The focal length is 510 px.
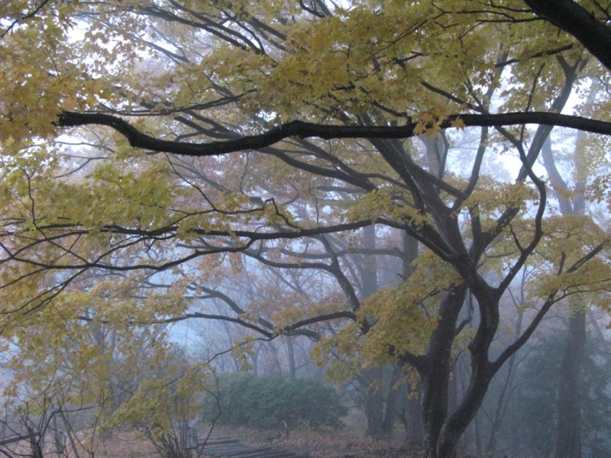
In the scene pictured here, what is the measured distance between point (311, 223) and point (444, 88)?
180 inches

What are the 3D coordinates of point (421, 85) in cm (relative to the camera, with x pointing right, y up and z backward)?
(119, 147, -529)

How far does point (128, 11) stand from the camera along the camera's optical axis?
715 centimetres

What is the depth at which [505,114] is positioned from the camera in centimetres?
340

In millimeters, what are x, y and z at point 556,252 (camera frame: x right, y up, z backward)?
(3975, -369, -8156)

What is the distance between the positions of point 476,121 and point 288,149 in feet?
18.7

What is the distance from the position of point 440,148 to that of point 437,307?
5570 mm

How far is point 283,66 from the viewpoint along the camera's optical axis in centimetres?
446

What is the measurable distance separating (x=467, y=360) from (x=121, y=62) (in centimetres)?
1500

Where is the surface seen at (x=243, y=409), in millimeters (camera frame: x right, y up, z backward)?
(-2044, -5932, -16906)

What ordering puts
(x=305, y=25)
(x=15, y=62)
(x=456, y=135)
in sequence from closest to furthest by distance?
(x=15, y=62), (x=305, y=25), (x=456, y=135)

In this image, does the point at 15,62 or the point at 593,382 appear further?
the point at 593,382

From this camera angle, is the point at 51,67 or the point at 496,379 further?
the point at 496,379

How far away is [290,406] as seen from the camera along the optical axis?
52.4 ft

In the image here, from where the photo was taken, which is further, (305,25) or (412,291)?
(412,291)

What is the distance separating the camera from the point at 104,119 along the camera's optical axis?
9.79ft

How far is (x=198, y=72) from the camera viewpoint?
6047 mm

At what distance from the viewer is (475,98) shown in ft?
17.2

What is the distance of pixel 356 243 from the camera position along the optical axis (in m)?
13.0

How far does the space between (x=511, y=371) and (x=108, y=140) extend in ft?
39.0

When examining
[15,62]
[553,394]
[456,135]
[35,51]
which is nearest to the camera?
[15,62]

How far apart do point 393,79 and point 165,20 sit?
212 inches

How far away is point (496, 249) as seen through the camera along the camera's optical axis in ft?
33.4
